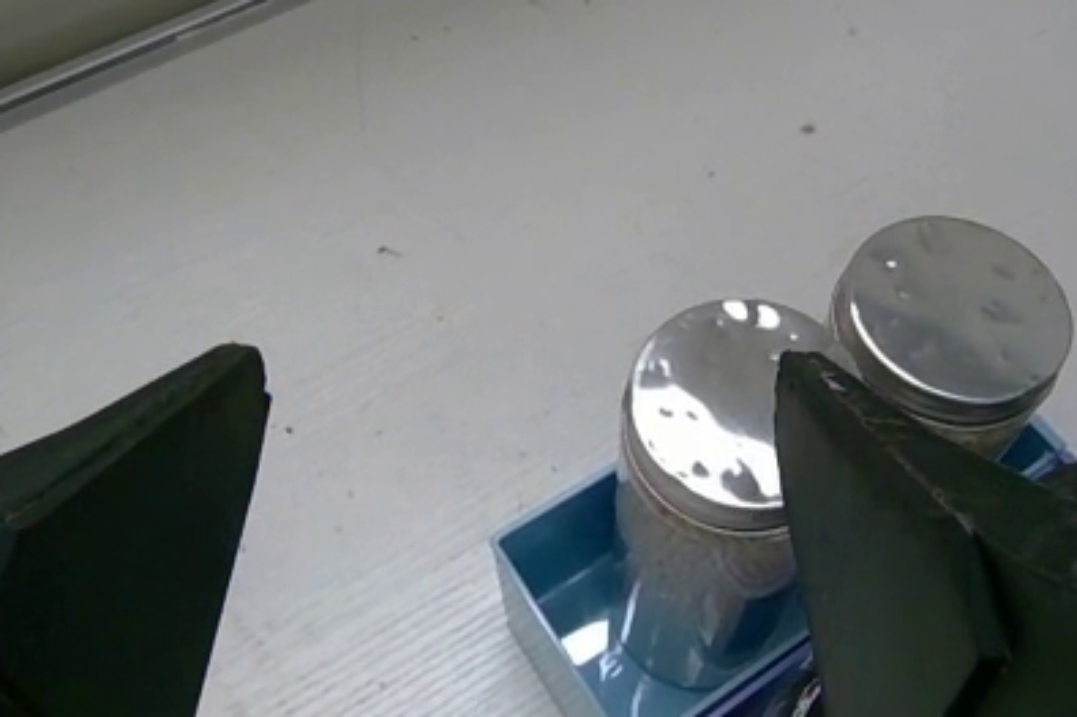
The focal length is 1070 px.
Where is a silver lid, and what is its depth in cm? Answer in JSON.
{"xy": [950, 317], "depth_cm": 26.7}
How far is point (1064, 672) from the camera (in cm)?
6.4
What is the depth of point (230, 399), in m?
0.137
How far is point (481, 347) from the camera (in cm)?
44.3
